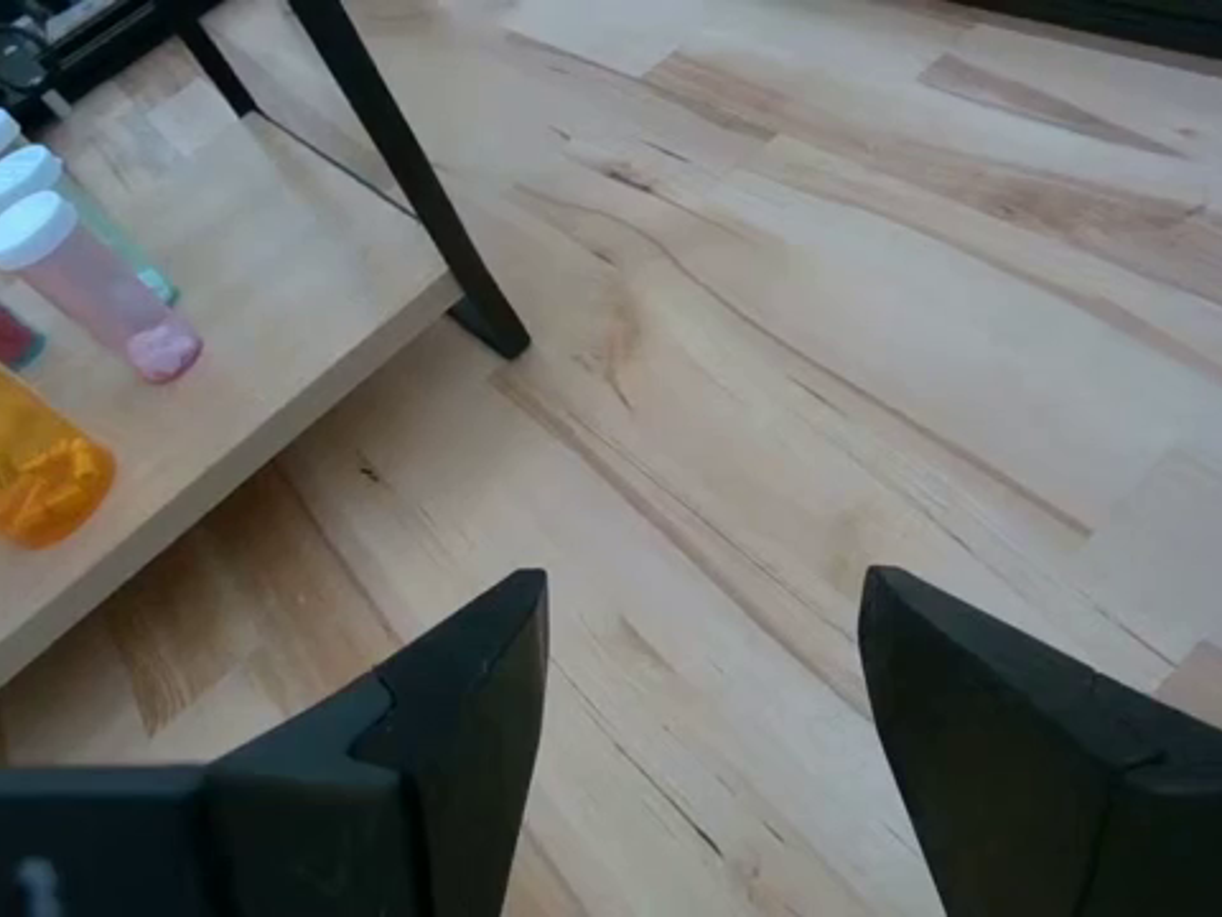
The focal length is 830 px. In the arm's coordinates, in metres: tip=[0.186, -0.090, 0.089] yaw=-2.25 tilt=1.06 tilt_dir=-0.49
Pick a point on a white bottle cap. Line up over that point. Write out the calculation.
White bottle cap: pixel (24, 233)
Where the gripper would land: (819, 812)
Error right in the picture ≈ -0.187 m
Error up in the picture ≈ 0.144 m
Picture right, in the arm's axes = (cos(yaw), sin(yaw)) = (cos(-2.25), sin(-2.25)) = (-0.628, -0.778)
Picture up, in the arm's axes = (-sin(yaw), cos(yaw)) = (0.778, -0.628)
Move = error right * picture right + error up * picture up = -0.187 * (-0.628, -0.778) + 0.144 * (0.778, -0.628) = (0.229, 0.055) m
Target = tip + move = (0.186, -0.090) + (0.229, 0.055) = (0.415, -0.035) m
Distance to move = sqrt(0.229^2 + 0.055^2) = 0.236 m
Lined up before the move (within 0.02 m)? 0.236 >= 0.02, so no
